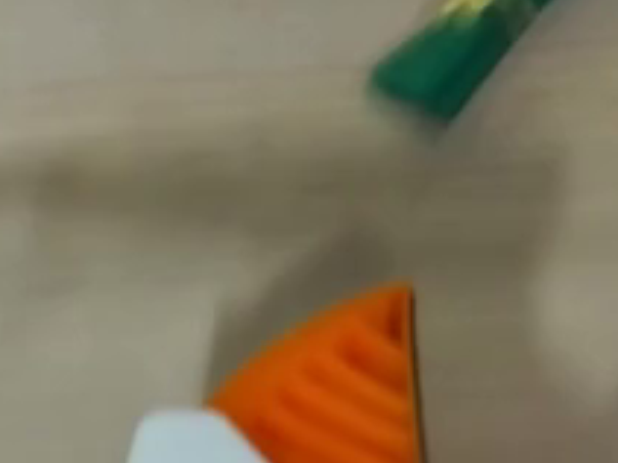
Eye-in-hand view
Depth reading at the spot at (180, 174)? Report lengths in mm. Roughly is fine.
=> Roughly 354 millimeters
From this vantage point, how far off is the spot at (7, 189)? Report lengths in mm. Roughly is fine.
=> Roughly 352 millimeters
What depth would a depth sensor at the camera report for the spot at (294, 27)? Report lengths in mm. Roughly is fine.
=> Roughly 360 millimeters
